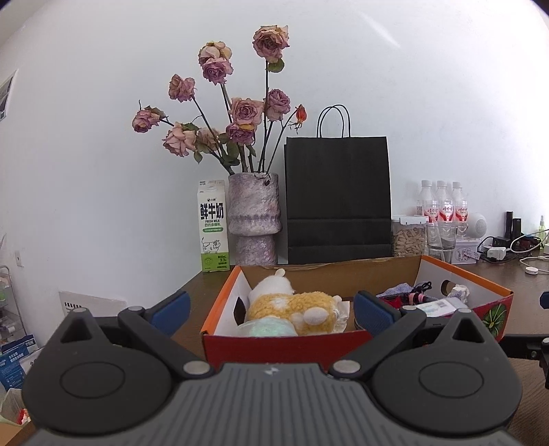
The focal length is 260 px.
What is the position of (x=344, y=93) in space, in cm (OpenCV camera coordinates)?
(20.8, -39.3, 64.7)

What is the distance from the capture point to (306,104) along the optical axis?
2.165 ft

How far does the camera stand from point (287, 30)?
0.39m

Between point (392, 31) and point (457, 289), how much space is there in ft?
2.76

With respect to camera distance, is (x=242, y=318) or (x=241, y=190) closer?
(x=242, y=318)

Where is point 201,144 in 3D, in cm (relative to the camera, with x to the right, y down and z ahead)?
(-15.9, -19.3, 54.2)

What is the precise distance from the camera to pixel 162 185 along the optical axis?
0.72 m

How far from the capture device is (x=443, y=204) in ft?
2.03

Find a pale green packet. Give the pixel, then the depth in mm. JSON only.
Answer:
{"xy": [271, 329], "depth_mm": 207}

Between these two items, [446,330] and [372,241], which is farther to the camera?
[372,241]

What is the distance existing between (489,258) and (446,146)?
1.201ft

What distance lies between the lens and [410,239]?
1.888 feet

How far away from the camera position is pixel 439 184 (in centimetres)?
63.1

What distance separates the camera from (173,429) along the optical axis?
0.117 ft

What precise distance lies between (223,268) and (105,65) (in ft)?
2.96

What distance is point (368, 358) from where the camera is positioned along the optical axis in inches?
2.44

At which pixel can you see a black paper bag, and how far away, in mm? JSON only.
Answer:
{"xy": [338, 199], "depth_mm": 582}

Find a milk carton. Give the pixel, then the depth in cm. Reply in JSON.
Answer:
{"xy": [213, 226], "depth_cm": 62.3}

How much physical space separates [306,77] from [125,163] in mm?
625

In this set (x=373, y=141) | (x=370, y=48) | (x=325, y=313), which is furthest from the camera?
(x=370, y=48)
